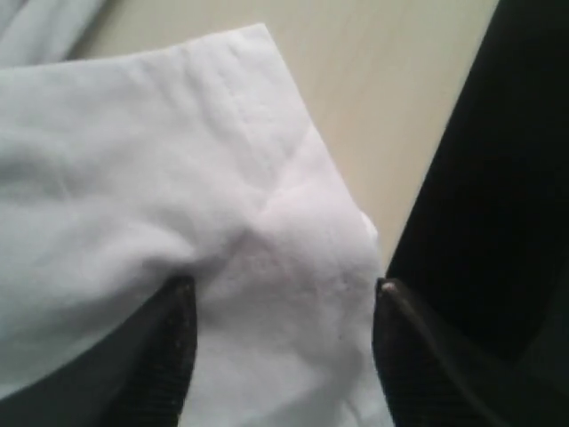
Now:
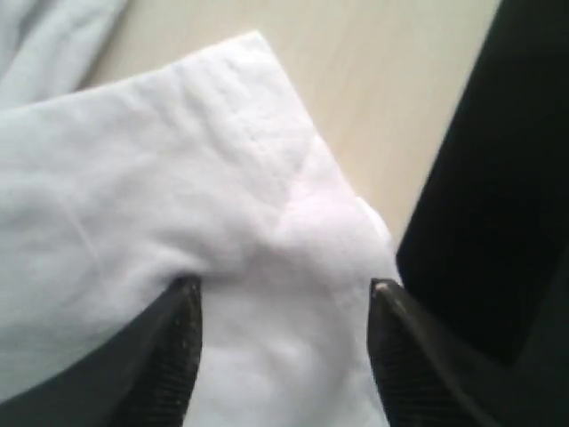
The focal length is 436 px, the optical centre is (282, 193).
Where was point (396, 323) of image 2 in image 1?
on the gripper
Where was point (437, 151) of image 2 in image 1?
[456, 96]
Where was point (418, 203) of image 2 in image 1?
[437, 147]
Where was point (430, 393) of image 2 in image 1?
on the gripper
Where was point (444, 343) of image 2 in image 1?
on the gripper
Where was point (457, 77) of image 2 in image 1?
[473, 23]
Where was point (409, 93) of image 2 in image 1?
[427, 38]
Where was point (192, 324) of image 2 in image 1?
on the gripper
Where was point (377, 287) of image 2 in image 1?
on the gripper
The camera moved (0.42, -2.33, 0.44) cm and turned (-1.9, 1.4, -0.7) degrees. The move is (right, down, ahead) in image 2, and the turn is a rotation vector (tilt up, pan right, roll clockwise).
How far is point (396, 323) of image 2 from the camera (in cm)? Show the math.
Match in image 1: it moves with the camera, so can't triangulate
Estimated depth ~ 9.5 cm
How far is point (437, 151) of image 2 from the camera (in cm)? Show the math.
Match in image 1: (456, 96)
Lens distortion: small
Without the rotation = (456, 96) rotated by (1.9, -1.4, 0.7) degrees = (446, 84)
Disparity in y = 84 - 151 = -67 px
Pixels from centre = 84 - 193 = -109 px
Depth = (focal length * move down - pixels from centre * move ahead) / disparity = (436 * (-2.33) - (-109) * 0.44) / (-67) = (-1015.88 - (-47.96)) / (-67) = -967.92 / (-67) = 14.4 cm
